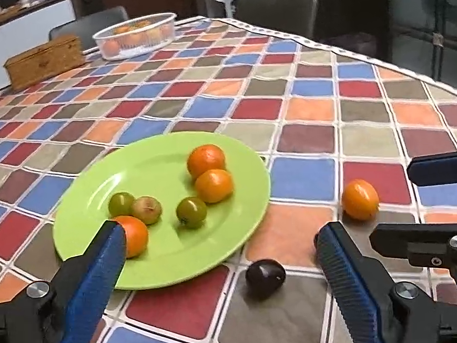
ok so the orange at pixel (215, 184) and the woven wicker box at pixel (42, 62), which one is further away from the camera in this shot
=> The woven wicker box.
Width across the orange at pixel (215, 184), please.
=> Approximately 35 millimeters.
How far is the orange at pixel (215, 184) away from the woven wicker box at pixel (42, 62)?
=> Approximately 820 millimeters.
